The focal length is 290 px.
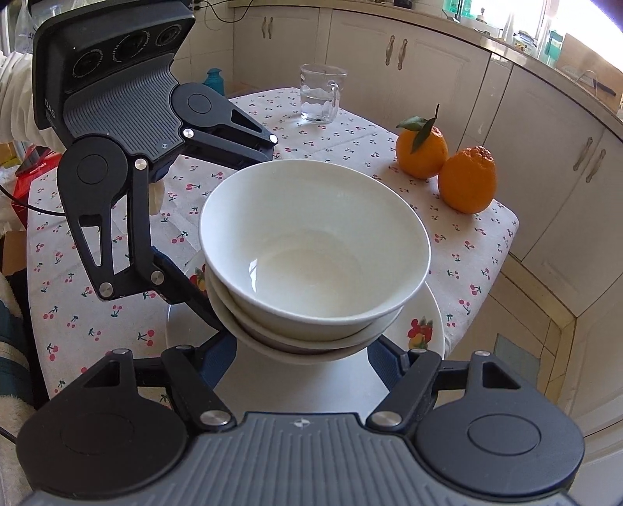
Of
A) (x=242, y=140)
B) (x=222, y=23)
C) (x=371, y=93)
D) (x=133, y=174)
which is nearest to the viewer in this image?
(x=133, y=174)

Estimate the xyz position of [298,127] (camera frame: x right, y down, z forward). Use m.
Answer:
(-0.004, -0.235, 0.449)

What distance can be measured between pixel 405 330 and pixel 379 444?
0.165 metres

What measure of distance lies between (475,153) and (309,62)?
1327mm

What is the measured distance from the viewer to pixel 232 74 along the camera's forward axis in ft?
5.582

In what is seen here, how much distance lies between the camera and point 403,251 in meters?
0.127

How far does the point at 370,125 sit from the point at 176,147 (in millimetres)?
435

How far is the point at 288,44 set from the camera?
4.073 ft

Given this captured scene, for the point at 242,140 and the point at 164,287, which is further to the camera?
the point at 242,140

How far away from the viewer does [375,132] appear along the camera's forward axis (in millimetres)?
463

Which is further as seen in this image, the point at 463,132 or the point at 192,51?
the point at 192,51

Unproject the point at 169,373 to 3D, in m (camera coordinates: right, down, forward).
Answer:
(-0.038, 0.031, 0.075)

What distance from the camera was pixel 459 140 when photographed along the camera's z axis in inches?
36.41

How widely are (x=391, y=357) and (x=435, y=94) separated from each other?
1.159 m

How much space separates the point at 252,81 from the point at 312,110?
61.00 inches

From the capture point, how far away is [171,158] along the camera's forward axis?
153 millimetres

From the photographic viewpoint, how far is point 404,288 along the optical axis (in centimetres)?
10.9

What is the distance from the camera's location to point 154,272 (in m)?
0.133

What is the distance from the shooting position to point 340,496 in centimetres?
3.6

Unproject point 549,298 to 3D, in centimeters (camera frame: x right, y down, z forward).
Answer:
(105.1, 13.3, 88.5)

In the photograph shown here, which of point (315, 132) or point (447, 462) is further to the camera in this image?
point (315, 132)

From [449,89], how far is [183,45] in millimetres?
1563

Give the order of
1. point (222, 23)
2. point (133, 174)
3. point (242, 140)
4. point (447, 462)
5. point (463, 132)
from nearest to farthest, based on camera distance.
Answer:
1. point (447, 462)
2. point (133, 174)
3. point (242, 140)
4. point (463, 132)
5. point (222, 23)
